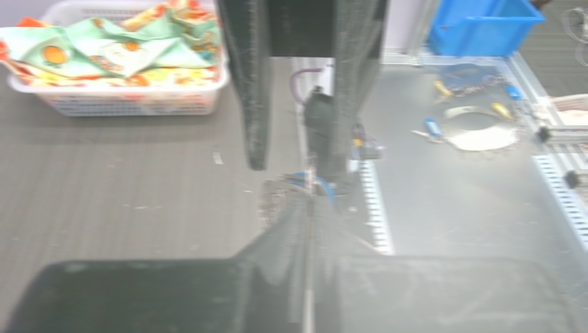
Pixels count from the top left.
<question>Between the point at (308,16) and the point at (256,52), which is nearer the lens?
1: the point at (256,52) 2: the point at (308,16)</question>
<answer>1</answer>
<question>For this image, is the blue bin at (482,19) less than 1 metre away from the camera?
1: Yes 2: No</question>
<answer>1</answer>
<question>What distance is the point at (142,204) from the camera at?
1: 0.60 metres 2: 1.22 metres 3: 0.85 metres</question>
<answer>1</answer>
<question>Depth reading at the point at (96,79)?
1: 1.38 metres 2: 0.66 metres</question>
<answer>2</answer>
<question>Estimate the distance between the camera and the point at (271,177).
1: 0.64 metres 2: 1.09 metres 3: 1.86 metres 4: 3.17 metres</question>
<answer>1</answer>
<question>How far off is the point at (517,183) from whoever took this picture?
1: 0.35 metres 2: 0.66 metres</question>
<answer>2</answer>
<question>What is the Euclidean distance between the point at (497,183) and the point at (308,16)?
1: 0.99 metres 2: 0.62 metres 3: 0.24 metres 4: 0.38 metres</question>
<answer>2</answer>
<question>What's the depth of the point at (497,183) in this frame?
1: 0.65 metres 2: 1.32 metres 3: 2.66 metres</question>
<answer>1</answer>
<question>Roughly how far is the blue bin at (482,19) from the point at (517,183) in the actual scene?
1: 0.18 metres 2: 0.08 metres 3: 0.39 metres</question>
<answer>3</answer>
